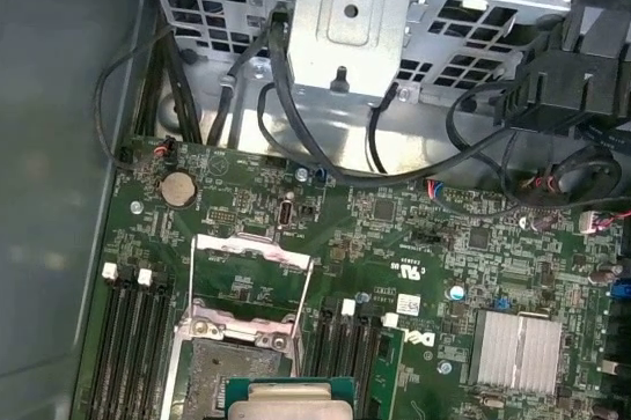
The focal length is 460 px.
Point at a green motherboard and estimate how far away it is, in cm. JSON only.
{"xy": [408, 304], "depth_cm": 26.9}
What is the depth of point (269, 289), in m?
0.271
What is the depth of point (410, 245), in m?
0.272
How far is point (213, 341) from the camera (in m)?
0.266
